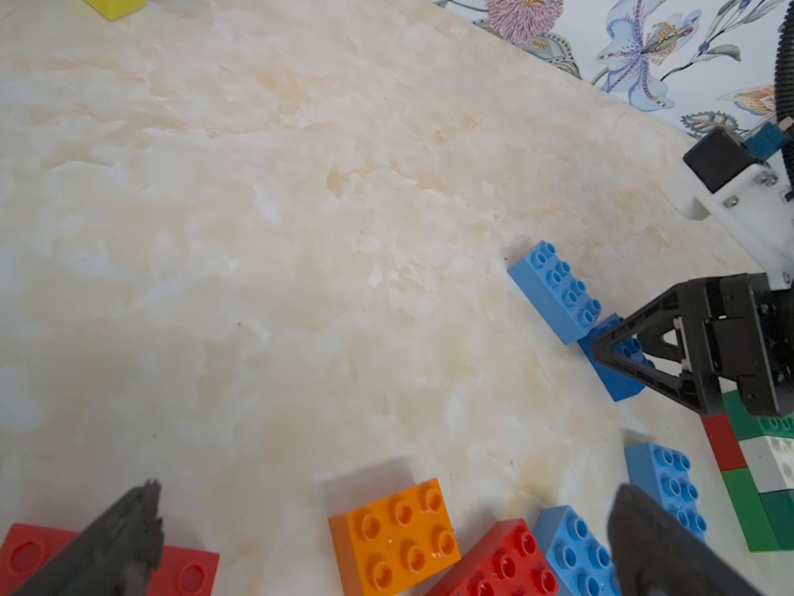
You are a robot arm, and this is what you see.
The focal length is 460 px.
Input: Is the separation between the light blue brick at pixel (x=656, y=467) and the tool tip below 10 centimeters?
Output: no
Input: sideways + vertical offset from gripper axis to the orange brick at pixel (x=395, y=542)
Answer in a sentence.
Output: To center the orange brick at pixel (x=395, y=542) on the tool axis, the gripper moves 0.3 centimeters to the right and 9.3 centimeters down.
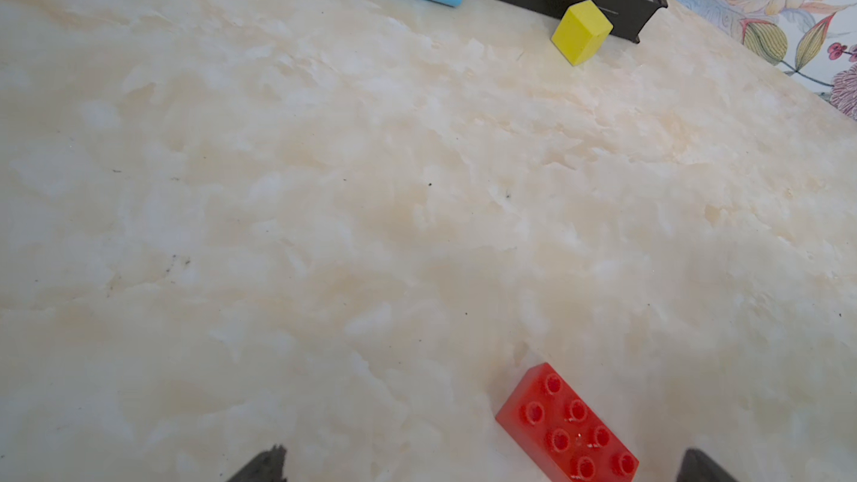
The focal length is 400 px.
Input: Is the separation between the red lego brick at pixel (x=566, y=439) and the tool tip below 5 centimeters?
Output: no
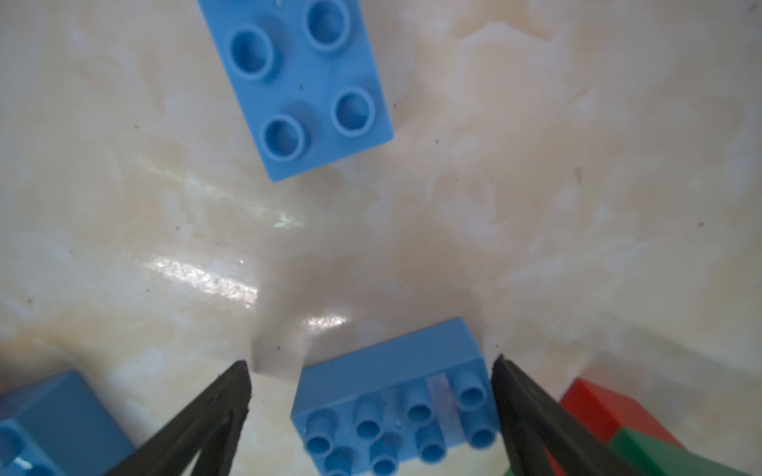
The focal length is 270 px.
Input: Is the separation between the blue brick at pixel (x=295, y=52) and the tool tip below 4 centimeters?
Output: no
